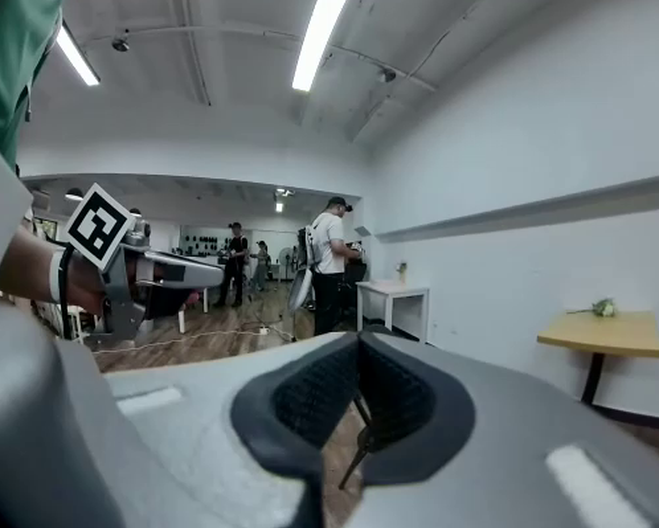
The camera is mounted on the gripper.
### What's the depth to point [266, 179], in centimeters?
279.5 centimeters

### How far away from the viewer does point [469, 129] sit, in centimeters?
133.0 centimeters

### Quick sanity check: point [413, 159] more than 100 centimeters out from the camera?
yep

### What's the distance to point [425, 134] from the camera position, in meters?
1.915 meters

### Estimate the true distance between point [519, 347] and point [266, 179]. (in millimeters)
3553 millimeters

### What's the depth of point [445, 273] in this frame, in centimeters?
195.7 centimeters

